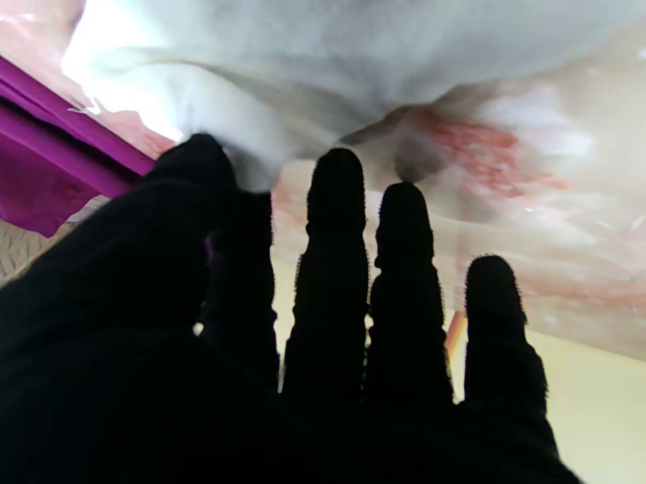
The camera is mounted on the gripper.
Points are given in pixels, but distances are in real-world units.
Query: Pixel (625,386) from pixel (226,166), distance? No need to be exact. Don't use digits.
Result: fourteen inches
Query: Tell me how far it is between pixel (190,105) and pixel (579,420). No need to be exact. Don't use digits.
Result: fourteen inches
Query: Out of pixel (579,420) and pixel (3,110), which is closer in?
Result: pixel (3,110)
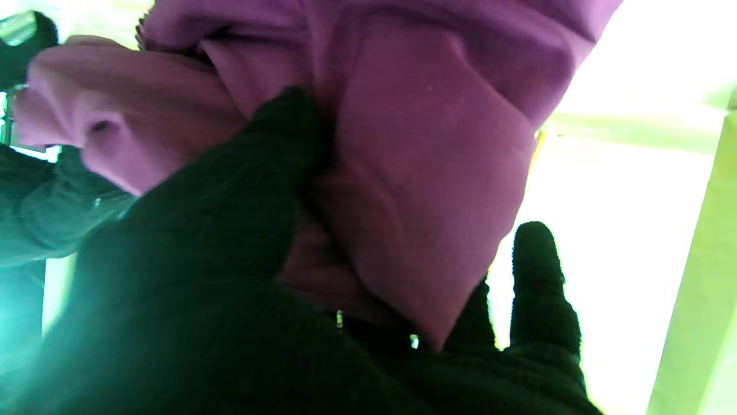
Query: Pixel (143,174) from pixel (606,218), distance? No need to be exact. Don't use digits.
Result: twenty-three inches
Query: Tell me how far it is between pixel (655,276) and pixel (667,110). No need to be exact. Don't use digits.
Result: fourteen inches
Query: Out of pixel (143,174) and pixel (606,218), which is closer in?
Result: pixel (143,174)
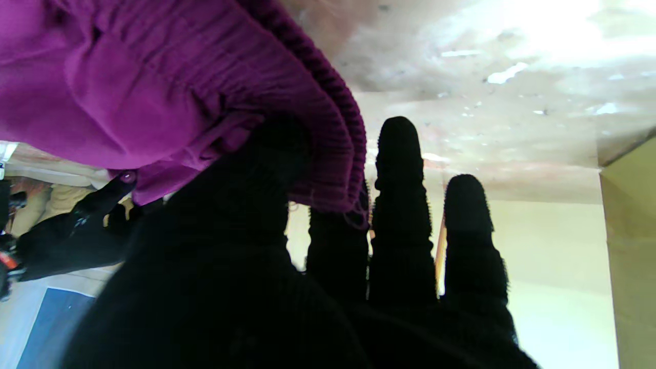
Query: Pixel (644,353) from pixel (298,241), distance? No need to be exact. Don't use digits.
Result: twenty-one inches
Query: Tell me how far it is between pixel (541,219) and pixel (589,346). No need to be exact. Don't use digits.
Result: seven inches
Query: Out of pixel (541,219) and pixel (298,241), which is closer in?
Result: pixel (541,219)
